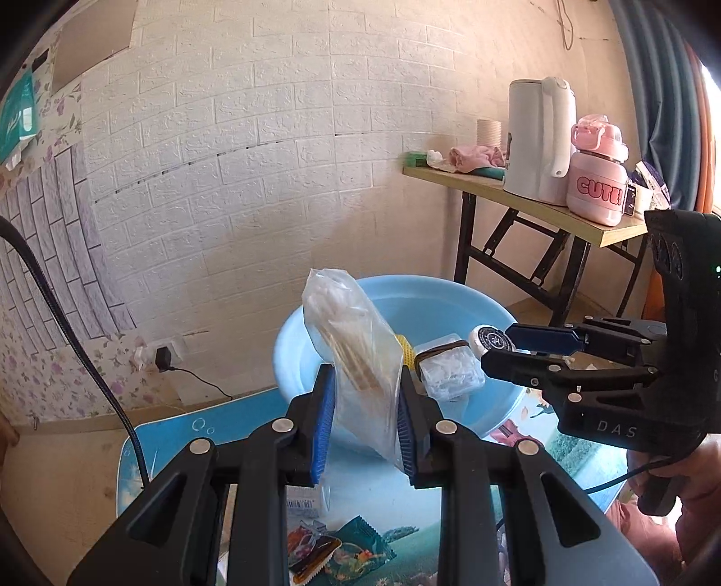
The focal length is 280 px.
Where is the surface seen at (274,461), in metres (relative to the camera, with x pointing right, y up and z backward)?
(-0.023, -0.043, -0.062)

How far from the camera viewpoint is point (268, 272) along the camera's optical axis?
29.02 inches

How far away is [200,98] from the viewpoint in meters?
0.435

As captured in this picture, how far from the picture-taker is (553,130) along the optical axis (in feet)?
0.927

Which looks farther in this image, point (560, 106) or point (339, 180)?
point (339, 180)

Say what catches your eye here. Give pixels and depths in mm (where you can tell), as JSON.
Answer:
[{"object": "light blue basin", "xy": [451, 307], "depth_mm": 346}, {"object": "white kettle", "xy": [541, 140], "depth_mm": 312}, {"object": "wooden folding table", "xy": [531, 203], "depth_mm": 372}, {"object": "wrapped white block", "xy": [451, 370], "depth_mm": 230}, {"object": "pink bottle", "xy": [597, 176]}]

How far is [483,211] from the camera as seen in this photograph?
2.840ft

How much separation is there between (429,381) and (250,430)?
211 mm

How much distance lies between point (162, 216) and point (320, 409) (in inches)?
28.10

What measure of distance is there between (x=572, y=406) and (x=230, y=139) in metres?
0.735

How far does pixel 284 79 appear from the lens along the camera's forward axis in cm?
49.0

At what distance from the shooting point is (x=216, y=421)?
0.942ft

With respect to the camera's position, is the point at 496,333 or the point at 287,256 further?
the point at 287,256

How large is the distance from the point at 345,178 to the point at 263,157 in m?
0.226

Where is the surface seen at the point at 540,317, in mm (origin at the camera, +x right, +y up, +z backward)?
(953, -85, -1257)

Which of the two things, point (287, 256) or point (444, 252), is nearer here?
point (287, 256)

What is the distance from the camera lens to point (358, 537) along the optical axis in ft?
0.545

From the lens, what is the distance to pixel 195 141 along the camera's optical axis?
0.489 meters
